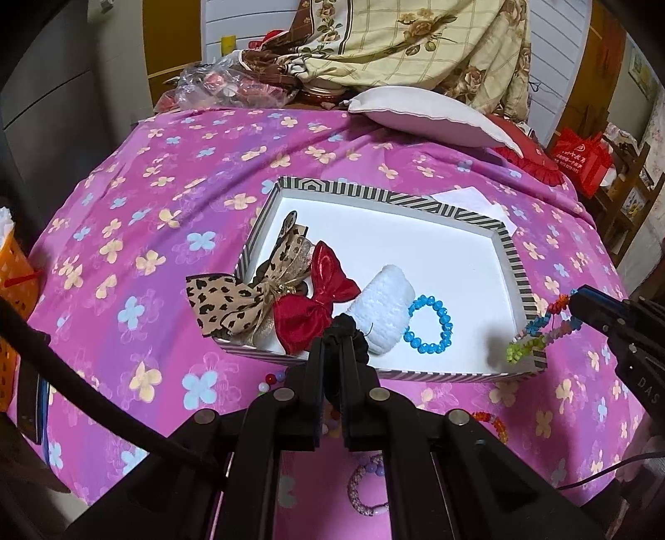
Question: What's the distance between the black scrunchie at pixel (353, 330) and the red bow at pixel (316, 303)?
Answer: Approximately 4.0 in.

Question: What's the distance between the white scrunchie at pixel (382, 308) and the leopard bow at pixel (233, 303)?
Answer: Approximately 4.7 in.

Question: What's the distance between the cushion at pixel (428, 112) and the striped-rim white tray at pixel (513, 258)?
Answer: Approximately 13.2 in.

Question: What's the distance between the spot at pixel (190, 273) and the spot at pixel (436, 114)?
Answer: Approximately 20.5 in.

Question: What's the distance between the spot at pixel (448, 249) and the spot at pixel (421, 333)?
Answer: Approximately 5.3 in.

